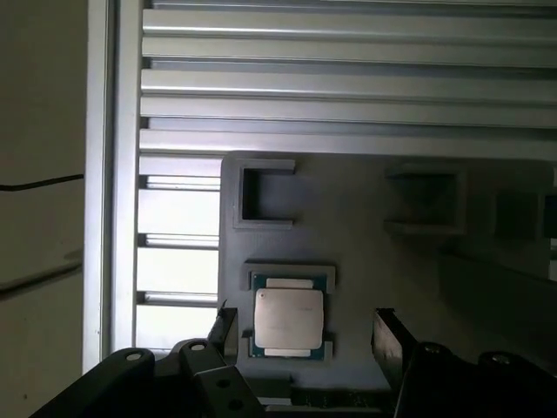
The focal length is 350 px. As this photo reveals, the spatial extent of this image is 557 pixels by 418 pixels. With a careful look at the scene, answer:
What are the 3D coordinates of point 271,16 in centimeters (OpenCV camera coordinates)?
(-0.5, -13.0, 22.6)

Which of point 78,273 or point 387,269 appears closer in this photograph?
point 387,269

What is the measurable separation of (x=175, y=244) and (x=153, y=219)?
22 millimetres

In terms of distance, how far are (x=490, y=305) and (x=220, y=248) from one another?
0.510 ft

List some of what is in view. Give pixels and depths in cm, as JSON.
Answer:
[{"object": "cpu", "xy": [289, 318], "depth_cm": 21.1}]

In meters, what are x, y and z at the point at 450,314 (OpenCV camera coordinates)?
(0.113, 0.067, 0.225)

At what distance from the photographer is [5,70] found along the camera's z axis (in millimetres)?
1044

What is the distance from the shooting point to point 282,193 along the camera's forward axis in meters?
0.224

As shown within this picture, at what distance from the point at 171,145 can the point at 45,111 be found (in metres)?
1.075

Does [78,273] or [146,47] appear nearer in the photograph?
[146,47]

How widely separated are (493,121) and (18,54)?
131.6 cm

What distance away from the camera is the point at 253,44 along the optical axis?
227mm

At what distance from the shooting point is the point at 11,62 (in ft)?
3.423

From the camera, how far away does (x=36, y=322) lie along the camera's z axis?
1068mm

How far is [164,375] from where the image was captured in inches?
3.94

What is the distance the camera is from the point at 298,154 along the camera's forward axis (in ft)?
0.738

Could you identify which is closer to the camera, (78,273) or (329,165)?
(329,165)

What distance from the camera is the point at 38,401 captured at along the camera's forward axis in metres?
1.088
